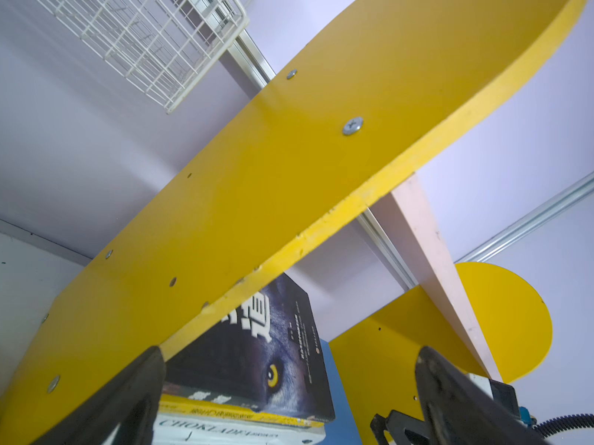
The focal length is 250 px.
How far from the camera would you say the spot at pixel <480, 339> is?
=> 0.241 metres
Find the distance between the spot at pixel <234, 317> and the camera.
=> 0.206 metres
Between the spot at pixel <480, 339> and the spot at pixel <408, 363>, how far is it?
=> 0.298 metres
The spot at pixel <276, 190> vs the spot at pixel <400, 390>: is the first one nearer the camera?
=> Yes
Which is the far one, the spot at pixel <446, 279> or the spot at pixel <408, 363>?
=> The spot at pixel <408, 363>
